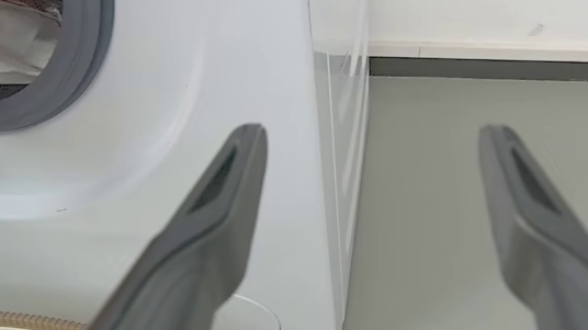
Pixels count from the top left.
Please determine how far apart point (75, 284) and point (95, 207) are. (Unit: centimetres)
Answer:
13.1 centimetres.
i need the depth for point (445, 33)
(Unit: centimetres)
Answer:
93.1 centimetres.
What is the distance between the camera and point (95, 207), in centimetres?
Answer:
48.2 centimetres.
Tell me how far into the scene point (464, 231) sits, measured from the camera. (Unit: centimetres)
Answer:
73.0 centimetres.
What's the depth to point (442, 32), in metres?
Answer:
0.933 metres.
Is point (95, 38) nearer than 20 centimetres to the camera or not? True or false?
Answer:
False.
